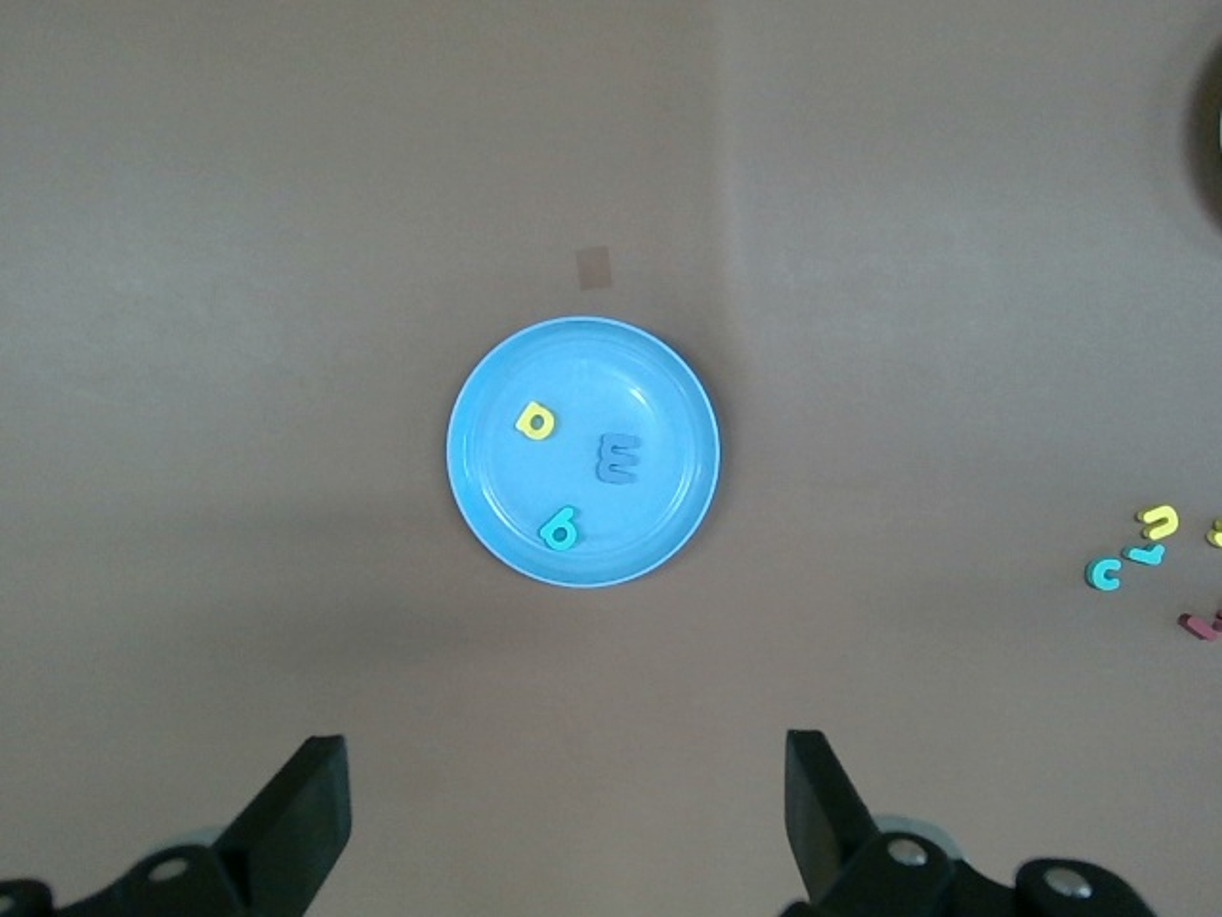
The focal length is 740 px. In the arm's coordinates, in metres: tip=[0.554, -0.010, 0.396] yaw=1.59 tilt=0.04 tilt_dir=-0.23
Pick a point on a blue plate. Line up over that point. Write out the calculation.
Blue plate: at (583, 449)
Spot straight below the gripper: (608, 483)
Gap right in the image ≈ -0.020 m
Gap up in the image ≈ 0.025 m
Image right, in the arm's axes = (cos(yaw), sin(yaw)) = (cos(1.59), sin(1.59)) = (-0.019, 1.000)
Image up, in the arm's axes = (-sin(yaw), cos(yaw)) = (-1.000, -0.019)
Move = gap right × image right + gap up × image up = -0.020 × (-0.019, 1.000) + 0.025 × (-1.000, -0.019) = (-0.025, -0.020) m
Goal = tip + move = (0.554, -0.010) + (-0.025, -0.020) = (0.529, -0.030) m
Length of the move = √((-0.025)² + (-0.020)²) = 0.032 m
Lined up to begin with (within 0.02 m)? 0.032 ≥ 0.02, so no
